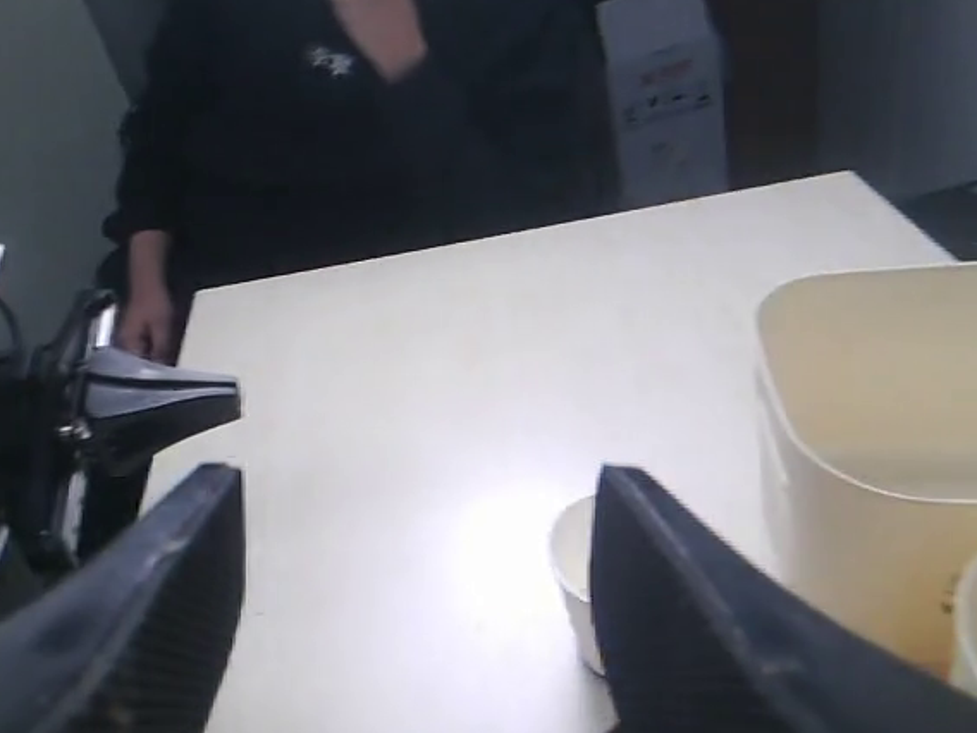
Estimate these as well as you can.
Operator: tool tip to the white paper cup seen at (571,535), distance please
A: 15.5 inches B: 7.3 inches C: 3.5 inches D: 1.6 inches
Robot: A
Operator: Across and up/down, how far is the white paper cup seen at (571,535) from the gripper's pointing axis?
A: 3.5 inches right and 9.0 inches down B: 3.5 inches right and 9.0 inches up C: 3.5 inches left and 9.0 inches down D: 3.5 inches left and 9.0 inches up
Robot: A
